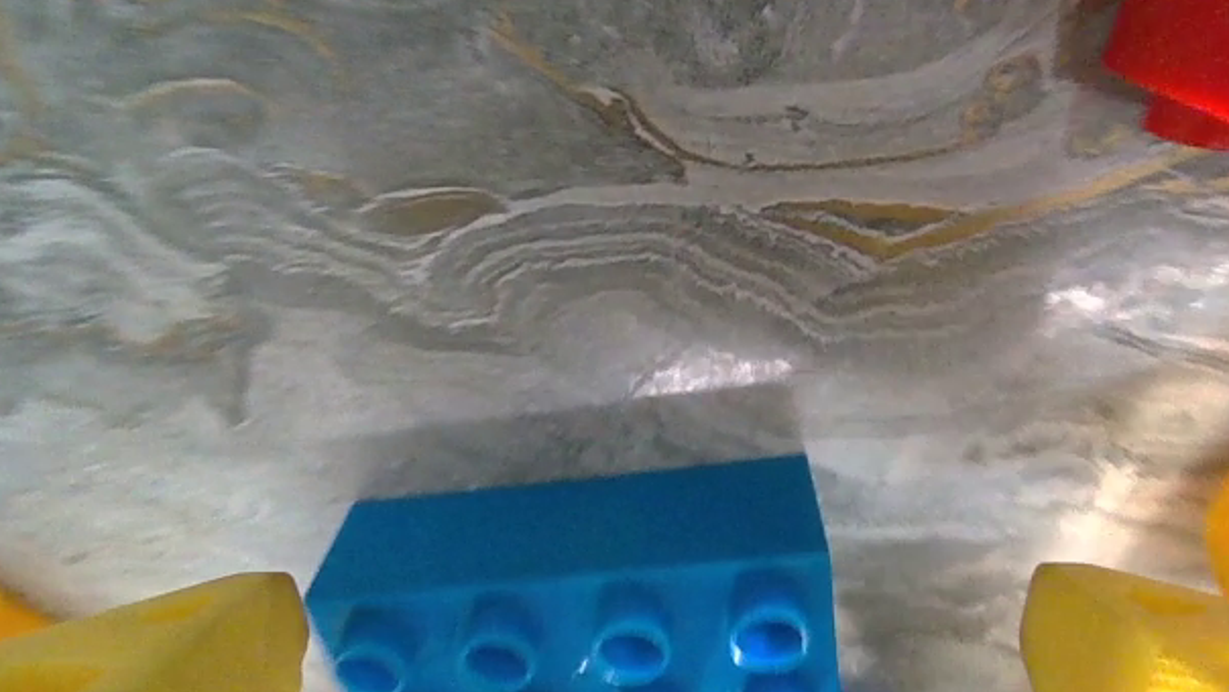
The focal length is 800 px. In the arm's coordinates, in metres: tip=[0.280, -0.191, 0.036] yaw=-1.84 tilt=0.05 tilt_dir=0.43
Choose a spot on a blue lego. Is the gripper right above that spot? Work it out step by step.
Blue lego: pixel (644, 615)
Spot straight below the gripper: (658, 611)
Offset right in the image: about -0.001 m
Offset up in the image: about 0.001 m
Image right, in the arm's axes = (cos(yaw), sin(yaw)) = (cos(-1.84), sin(-1.84)) = (-0.266, -0.964)
Image up, in the arm's axes = (-sin(yaw), cos(yaw)) = (0.964, -0.266)
Move = offset right * image right + offset up * image up = -0.001 * (-0.266, -0.964) + 0.001 * (0.964, -0.266) = (0.001, 0.001) m
Goal = tip + move = (0.280, -0.191) + (0.001, 0.001) = (0.281, -0.190) m
Length of the move = sqrt(0.001^2 + 0.001^2) = 0.001 m
Lined up (within 0.02 m)? 0.001 < 0.02, so yes
